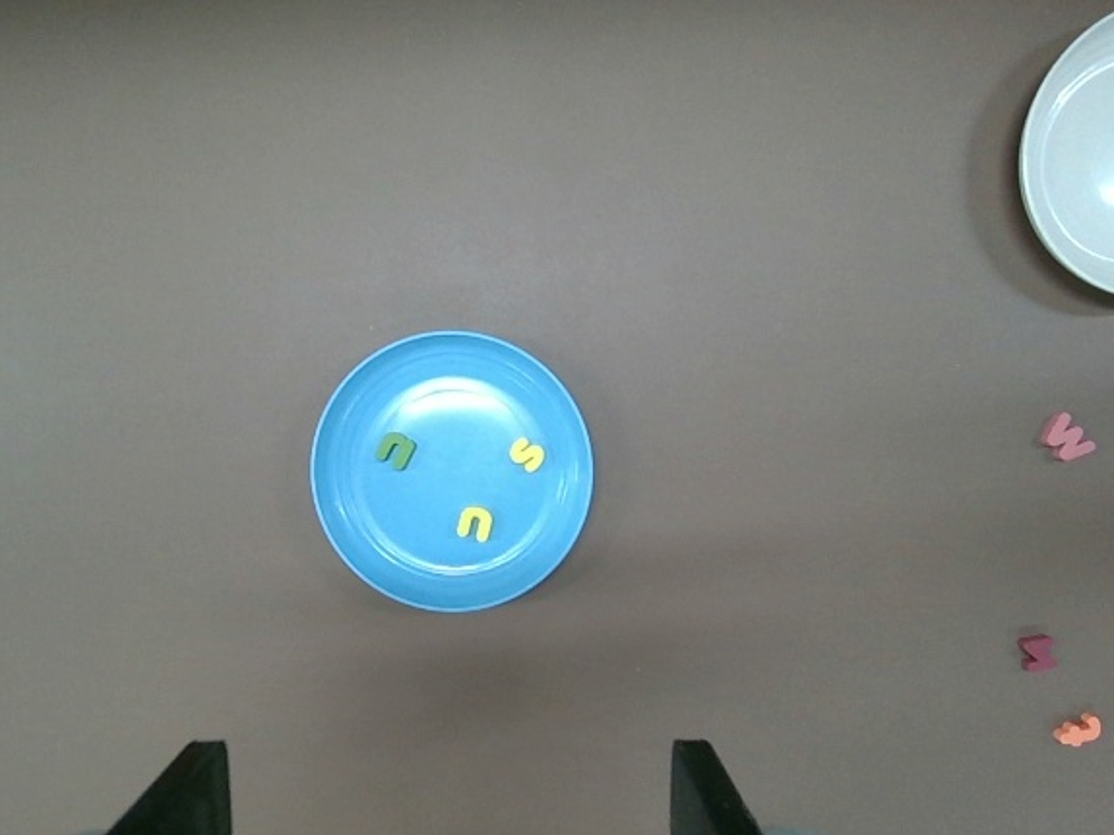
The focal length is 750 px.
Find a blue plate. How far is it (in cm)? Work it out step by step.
Position in the image: (452, 454)
Edges: (312, 471), (591, 471)
Size in the image = 591 - 312 = 279 px
Real size ≈ 19.7 cm
Depth = focal length * real size / size in the image = 750 * 19.7 / 279 = 53.0 cm
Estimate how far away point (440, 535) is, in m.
0.549
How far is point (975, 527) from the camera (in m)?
0.548
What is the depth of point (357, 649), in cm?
56.4
